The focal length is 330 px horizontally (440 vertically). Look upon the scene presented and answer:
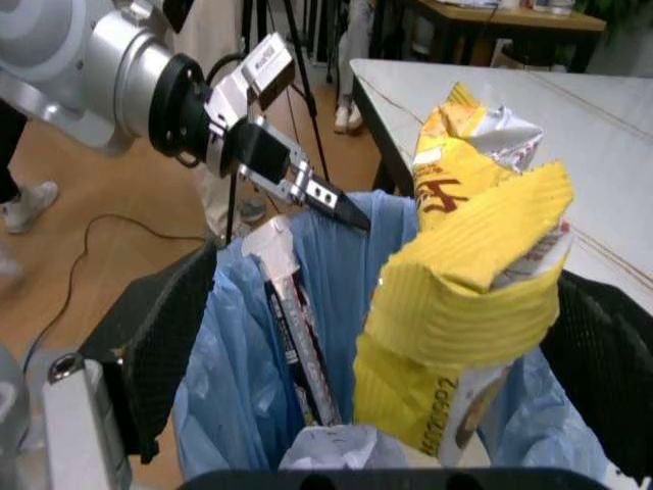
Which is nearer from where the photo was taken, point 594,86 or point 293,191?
point 293,191

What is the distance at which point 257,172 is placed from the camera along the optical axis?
0.967 ft

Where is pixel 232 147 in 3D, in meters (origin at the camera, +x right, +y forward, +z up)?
(-0.081, 0.287, 0.064)

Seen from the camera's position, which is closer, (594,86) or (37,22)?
(37,22)

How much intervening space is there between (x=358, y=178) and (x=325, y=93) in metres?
1.008

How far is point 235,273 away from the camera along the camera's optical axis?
26.4 cm

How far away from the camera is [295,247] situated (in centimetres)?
29.5

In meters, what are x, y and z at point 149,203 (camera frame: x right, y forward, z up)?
(-0.851, 1.588, 0.152)

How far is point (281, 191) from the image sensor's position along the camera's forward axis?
0.305 metres

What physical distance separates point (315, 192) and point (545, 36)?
5.364ft

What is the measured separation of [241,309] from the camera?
25.3 centimetres

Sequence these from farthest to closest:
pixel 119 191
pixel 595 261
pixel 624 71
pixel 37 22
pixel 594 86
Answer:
pixel 624 71 → pixel 119 191 → pixel 594 86 → pixel 595 261 → pixel 37 22

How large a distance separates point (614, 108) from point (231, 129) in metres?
0.707

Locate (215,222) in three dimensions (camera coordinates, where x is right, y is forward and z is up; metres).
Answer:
(-0.467, 1.410, 0.075)

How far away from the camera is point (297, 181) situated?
0.303 meters

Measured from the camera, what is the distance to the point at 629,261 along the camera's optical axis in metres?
0.313

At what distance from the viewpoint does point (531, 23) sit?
138.8 cm

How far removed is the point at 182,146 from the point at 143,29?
0.076 m

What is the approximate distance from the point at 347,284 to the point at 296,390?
0.300ft

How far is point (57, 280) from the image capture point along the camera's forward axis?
4.094ft

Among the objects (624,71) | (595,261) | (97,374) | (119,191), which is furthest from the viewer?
(624,71)

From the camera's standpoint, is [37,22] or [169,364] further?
[37,22]

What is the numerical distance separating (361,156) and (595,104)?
1.513 meters
